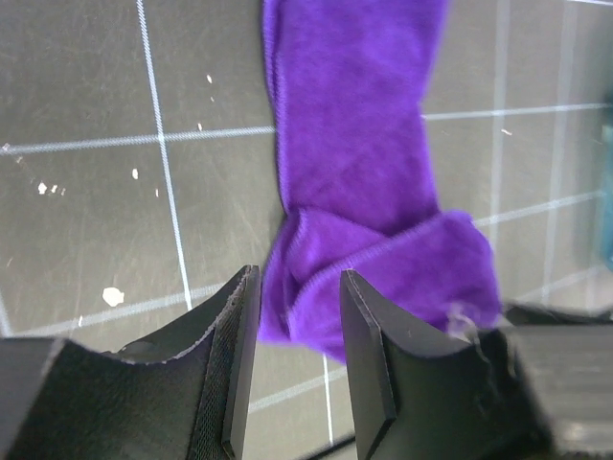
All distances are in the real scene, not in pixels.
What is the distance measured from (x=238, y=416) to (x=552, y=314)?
0.277 meters

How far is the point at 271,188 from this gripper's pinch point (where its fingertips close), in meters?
0.140

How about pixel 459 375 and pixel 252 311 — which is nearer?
pixel 459 375

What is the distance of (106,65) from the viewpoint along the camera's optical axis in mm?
217

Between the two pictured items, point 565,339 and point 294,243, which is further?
point 294,243

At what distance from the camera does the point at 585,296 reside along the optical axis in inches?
20.36

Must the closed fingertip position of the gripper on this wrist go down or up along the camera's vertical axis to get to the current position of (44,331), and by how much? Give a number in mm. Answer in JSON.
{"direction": "down", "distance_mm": 42}

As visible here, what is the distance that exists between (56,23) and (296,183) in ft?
0.560

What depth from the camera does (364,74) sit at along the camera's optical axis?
281 millimetres

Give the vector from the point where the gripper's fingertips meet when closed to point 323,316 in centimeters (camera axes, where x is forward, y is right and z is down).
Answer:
(13.5, 1.5, 4.6)

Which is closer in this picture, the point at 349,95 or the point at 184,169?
the point at 184,169

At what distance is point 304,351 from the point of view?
318mm

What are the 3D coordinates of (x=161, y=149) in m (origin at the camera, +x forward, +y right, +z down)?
(0.239, -0.093, -0.052)

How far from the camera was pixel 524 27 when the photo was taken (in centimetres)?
36.5

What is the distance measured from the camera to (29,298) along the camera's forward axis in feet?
0.726

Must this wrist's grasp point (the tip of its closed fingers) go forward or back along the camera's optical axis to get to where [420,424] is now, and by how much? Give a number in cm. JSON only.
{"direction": "back", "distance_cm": 9.2}

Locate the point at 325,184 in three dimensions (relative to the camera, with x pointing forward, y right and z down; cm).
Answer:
(29.4, 1.4, -3.7)

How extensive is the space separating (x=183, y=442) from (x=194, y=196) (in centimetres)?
20.7

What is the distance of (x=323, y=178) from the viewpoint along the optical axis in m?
0.293

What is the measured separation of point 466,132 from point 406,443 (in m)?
0.347

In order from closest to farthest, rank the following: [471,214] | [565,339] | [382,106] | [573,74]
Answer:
1. [565,339]
2. [382,106]
3. [471,214]
4. [573,74]

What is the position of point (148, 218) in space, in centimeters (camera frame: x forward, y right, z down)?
(24.3, -10.3, -0.9)

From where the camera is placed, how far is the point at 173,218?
0.250 meters

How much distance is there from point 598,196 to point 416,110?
342 millimetres

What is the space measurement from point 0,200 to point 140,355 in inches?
8.11

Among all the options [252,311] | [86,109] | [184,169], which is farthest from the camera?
[184,169]

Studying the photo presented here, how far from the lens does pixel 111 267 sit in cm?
23.9
